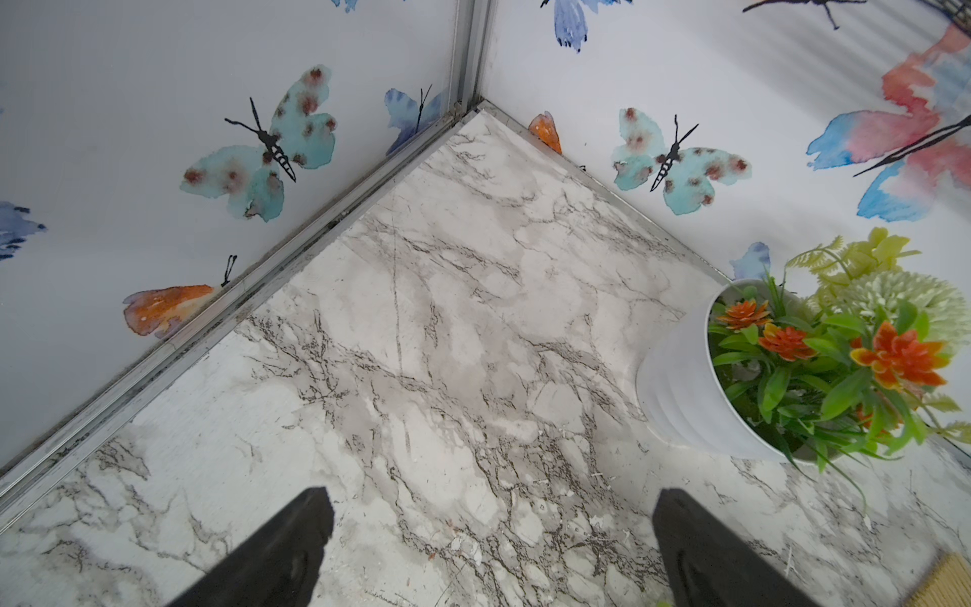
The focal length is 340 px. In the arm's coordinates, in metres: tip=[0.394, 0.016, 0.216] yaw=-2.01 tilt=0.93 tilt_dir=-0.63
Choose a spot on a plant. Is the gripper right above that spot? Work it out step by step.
Plant: pixel (857, 342)
Going straight down, the gripper lands at: (429, 486)
Error right in the image: about 0.197 m
Error up in the image: about 0.065 m
Image right, in the arm's axes = (cos(yaw), sin(yaw)) = (cos(-2.01), sin(-2.01)) = (-0.425, -0.905)
Image up, in the arm's axes = (-sin(yaw), cos(yaw)) = (0.905, -0.425)
Move = error right * image right + error up * image up = 0.197 * (-0.425, -0.905) + 0.065 * (0.905, -0.425) = (-0.025, -0.206) m
Target = tip + move = (0.394, 0.016) + (-0.025, -0.206) = (0.369, -0.190) m
Length of the move = sqrt((-0.025)^2 + (-0.206)^2) = 0.208 m
Lined up (within 0.02 m)? 0.208 >= 0.02, so no
